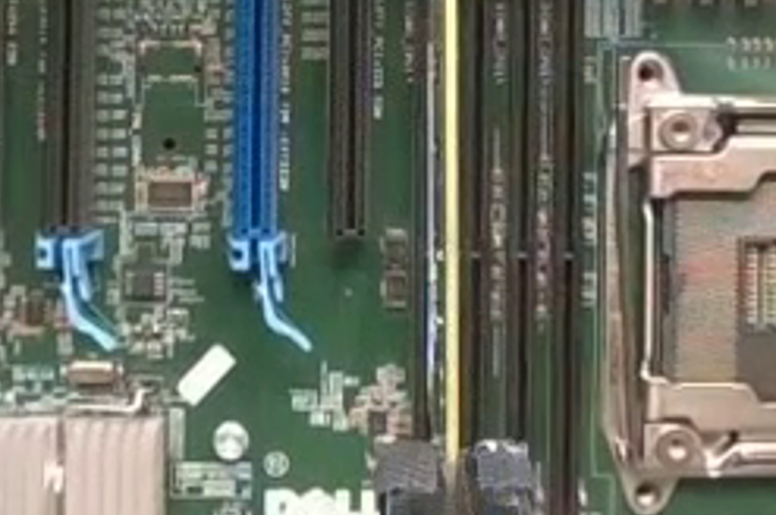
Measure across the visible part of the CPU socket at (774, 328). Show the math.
Physical span ~ 8.3 cm
Endpoints: (774, 98), (774, 475)
Span in the image = 475 - 98 = 377 px
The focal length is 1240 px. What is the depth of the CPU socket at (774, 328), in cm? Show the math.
Depth = focal length * physical span / span in the image = 1240 * 8.3 / 377 = 27.3 cm
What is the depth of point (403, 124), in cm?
27.6
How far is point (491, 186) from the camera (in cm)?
27.5
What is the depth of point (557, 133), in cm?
27.5
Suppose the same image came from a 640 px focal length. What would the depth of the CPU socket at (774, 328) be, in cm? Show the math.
Depth = focal length * physical span / span in the image = 640 * 8.3 / 377 = 14.1 cm
